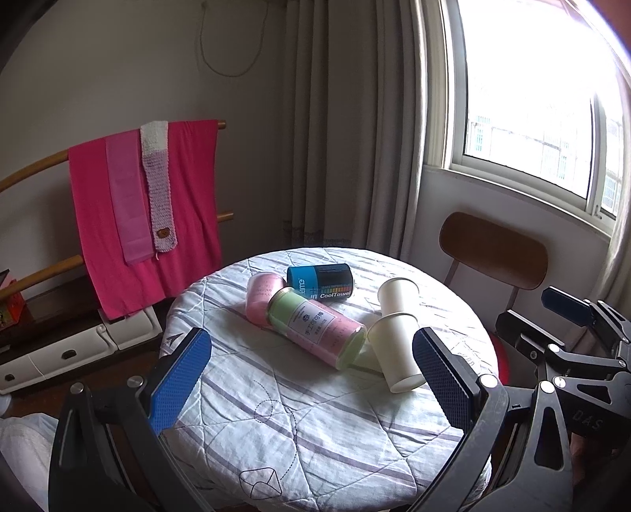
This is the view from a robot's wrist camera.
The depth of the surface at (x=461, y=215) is 726mm.
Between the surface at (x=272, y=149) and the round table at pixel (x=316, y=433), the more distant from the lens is the surface at (x=272, y=149).
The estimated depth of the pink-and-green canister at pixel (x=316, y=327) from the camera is 285mm.
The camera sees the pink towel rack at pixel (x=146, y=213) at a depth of 823mm.
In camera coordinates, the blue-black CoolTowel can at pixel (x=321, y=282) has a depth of 389mm.
